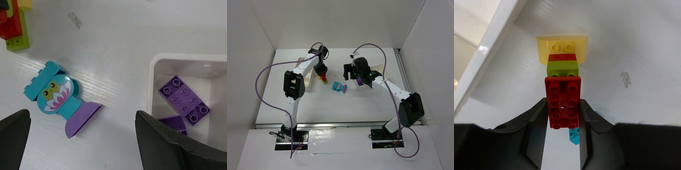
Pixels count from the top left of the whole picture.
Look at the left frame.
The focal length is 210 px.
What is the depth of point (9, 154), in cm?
11.2
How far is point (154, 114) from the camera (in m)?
0.29
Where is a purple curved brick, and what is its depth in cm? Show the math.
Location: (82, 116)
Endpoints: (66, 133), (94, 102)
Apparent span = √((94 − 66)² + (133 − 102)²) = 42 px
Real span ≈ 5.8 cm
Distance = focal length × real span ÷ apparent span = 210 × 5.8 ÷ 42 = 29.0 cm
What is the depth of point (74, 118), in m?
0.29
